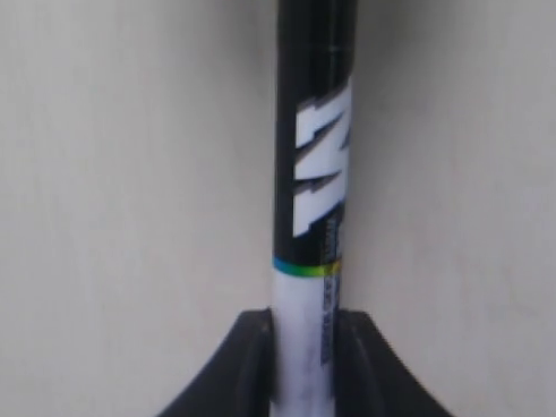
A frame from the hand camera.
How long would a straight line from the surface at [384, 294] to the lettered black cap @ [316, 173] be?
Answer:
The actual distance between the surface at [384, 294] and the lettered black cap @ [316, 173] is close to 5.1 cm.
The surface at [394, 153] to the surface at [42, 309], how far?
Answer:
Straight-line distance, the surface at [394, 153] to the surface at [42, 309]: 9.8 cm.
What's the camera depth reading for the surface at [169, 32]?
Answer:
The z-distance from the camera to the surface at [169, 32] is 12.7 cm.
Say the depth of the lettered black cap @ [316, 173].
Answer:
From where the picture was taken, the lettered black cap @ [316, 173] is about 9.3 cm away.
